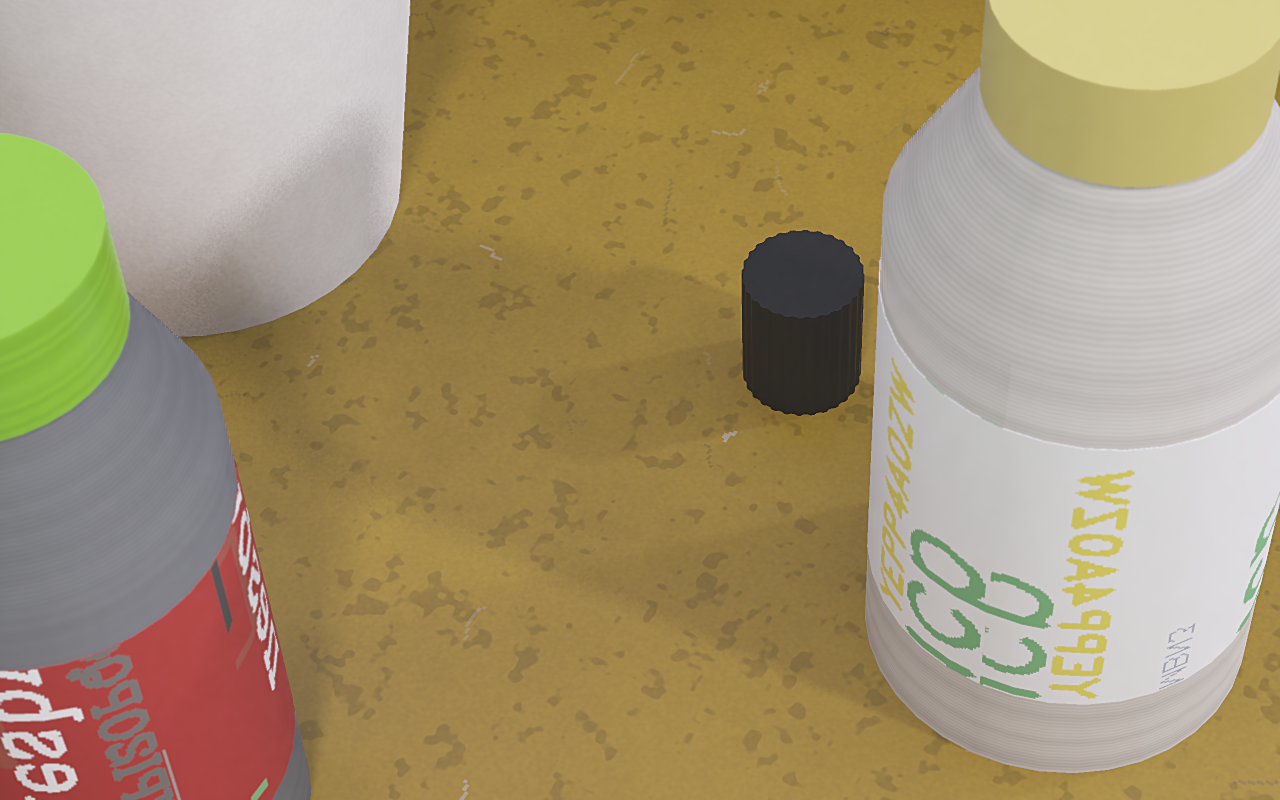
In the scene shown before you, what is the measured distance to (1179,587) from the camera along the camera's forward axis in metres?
0.296

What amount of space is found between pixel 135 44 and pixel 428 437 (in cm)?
7.1

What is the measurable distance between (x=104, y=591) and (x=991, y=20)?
10.5 cm

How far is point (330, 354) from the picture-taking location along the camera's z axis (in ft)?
1.225

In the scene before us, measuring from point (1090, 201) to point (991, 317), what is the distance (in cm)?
1.7

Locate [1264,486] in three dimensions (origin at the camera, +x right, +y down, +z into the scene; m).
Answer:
(0.070, 0.010, 0.293)

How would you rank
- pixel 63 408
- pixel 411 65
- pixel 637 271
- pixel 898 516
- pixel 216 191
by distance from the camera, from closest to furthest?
pixel 63 408 → pixel 898 516 → pixel 216 191 → pixel 637 271 → pixel 411 65

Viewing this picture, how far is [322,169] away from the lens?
359mm

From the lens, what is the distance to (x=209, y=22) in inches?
12.74

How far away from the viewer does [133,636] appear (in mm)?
268

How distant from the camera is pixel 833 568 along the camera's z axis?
1.131ft

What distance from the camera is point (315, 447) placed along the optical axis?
362mm

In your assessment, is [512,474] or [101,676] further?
[512,474]

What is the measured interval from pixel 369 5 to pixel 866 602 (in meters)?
0.102

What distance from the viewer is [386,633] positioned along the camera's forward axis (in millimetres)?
340

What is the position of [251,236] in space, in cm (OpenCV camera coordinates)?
(-5.4, -2.3, 36.1)

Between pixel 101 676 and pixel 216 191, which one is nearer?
pixel 101 676

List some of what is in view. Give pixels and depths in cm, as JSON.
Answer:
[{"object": "bottle", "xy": [1080, 381], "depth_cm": 26.8}]
